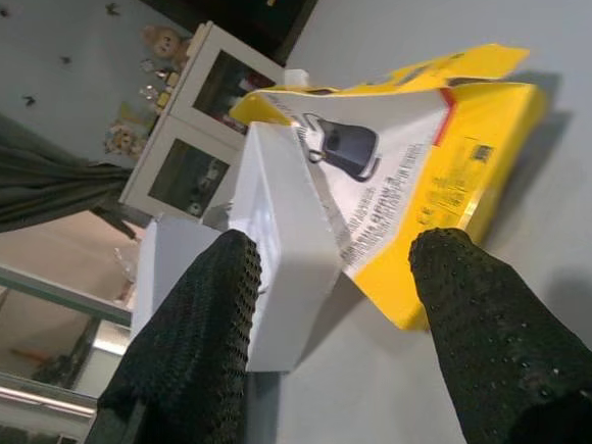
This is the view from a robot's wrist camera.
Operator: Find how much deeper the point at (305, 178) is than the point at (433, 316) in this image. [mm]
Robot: 159 mm
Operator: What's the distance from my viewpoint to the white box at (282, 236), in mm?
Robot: 210 mm
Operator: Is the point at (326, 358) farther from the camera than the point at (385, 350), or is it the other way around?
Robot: the point at (326, 358)
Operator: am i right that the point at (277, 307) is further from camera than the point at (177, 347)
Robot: yes
